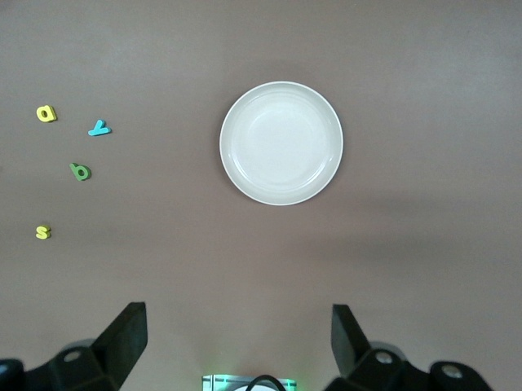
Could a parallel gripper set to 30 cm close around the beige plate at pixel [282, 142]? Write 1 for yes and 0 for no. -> 1
